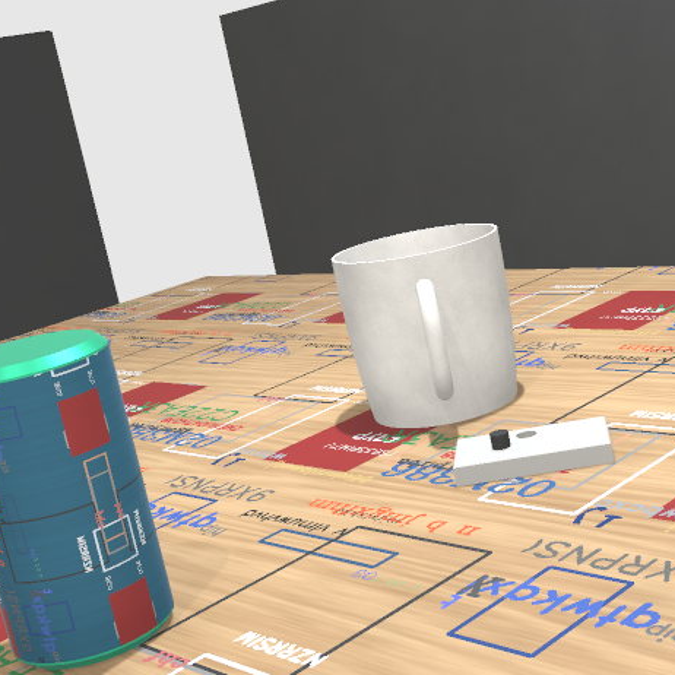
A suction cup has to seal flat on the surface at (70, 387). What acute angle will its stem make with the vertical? 90°
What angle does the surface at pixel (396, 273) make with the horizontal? 90°
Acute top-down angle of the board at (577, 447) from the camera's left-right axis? 8°
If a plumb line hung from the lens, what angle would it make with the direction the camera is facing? 78°
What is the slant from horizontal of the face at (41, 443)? 90°
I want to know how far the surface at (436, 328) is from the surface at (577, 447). 4.2 inches
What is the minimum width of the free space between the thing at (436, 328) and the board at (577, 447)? 1.4 inches
